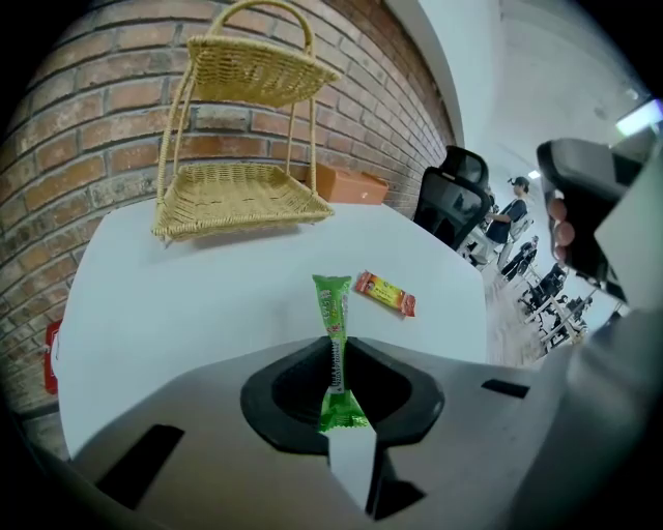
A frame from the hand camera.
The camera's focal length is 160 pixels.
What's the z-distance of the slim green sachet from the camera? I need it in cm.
About 11.3 cm
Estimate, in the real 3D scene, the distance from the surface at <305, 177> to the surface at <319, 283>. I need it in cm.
About 44.8 cm
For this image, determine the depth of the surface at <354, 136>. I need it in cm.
About 46.4 cm
